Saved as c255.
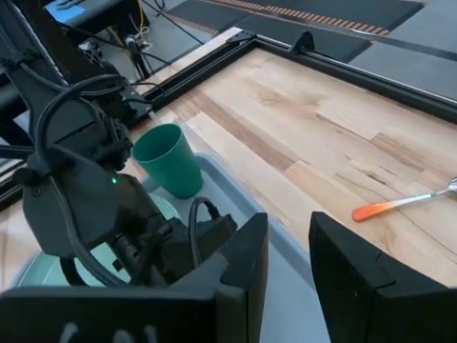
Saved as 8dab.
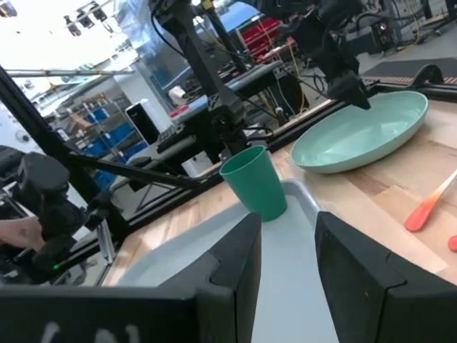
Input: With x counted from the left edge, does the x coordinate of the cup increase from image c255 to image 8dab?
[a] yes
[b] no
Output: [a]
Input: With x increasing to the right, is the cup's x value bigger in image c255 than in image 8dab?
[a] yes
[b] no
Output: [b]
